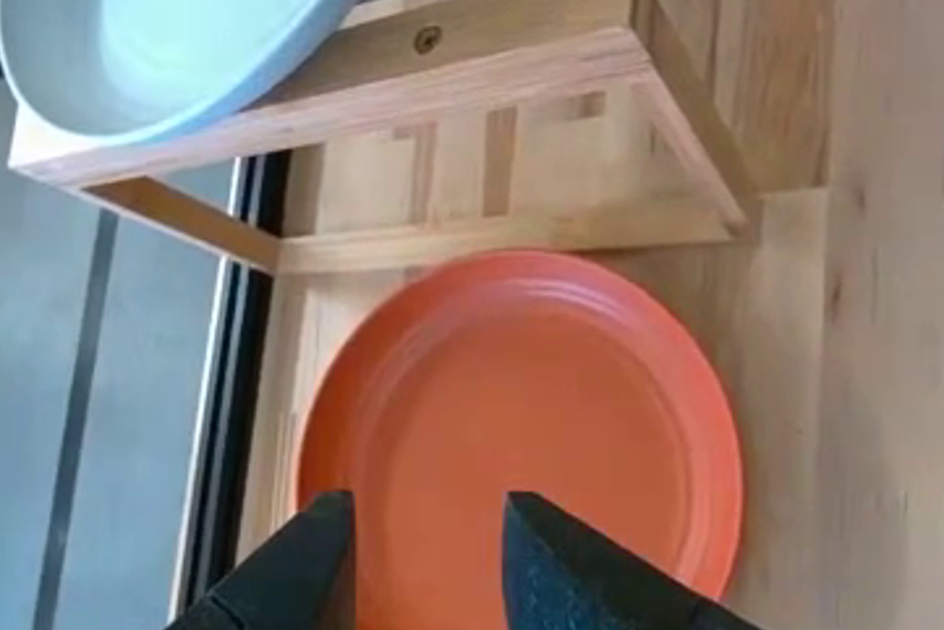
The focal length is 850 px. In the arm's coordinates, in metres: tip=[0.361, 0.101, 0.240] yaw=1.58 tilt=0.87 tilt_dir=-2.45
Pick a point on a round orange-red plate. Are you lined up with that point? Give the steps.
Round orange-red plate: pixel (521, 380)
Spot straight below the gripper: (807, 594)
Error right in the image: about -0.100 m
Error up in the image: about 0.094 m
Image right, in the arm's axes = (cos(yaw), sin(yaw)) = (cos(1.58), sin(1.58)) = (-0.009, 1.000)
Image up, in the arm's axes = (-sin(yaw), cos(yaw)) = (-1.000, -0.009)
Move = error right * image right + error up * image up = -0.100 * (-0.009, 1.000) + 0.094 * (-1.000, -0.009) = (-0.093, -0.101) m
New position = tip + move = (0.361, 0.101) + (-0.093, -0.101) = (0.268, 0.000) m
Length of the move = sqrt((-0.093)^2 + (-0.101)^2) = 0.137 m
Lined up (within 0.02 m)? 0.137 >= 0.02, so no
